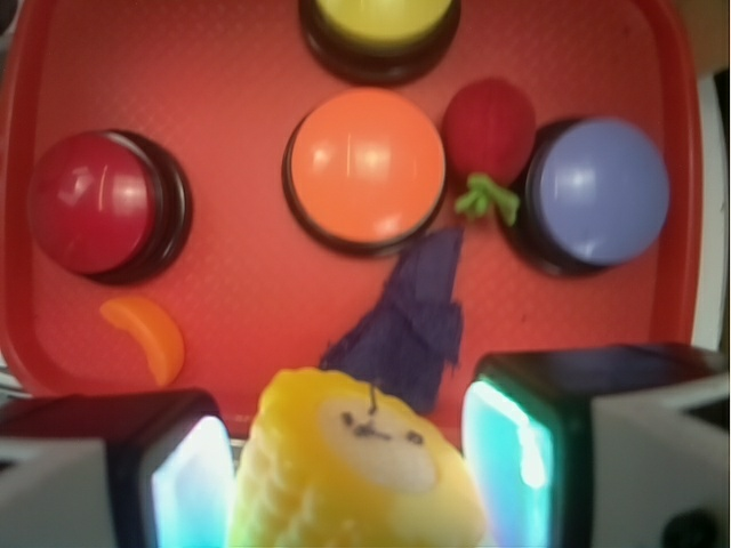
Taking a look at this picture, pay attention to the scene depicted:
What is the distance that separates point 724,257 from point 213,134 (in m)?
0.317

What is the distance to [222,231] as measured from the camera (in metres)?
0.210

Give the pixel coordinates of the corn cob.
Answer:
(360, 467)

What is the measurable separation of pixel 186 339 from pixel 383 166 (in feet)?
0.476

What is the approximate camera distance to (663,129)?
202 mm

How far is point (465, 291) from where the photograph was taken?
209 mm

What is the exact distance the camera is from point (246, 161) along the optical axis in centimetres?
20.8

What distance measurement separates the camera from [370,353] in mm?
203

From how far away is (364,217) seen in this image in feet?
0.589

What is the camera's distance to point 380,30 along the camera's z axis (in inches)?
6.96

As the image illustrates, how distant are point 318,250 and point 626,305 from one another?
0.591 feet

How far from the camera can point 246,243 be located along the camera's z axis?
211 mm

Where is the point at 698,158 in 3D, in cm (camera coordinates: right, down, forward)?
(19.8, -6.8, 19.1)

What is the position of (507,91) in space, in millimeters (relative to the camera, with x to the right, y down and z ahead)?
(76, -89, 172)

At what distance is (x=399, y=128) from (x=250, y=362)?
148mm
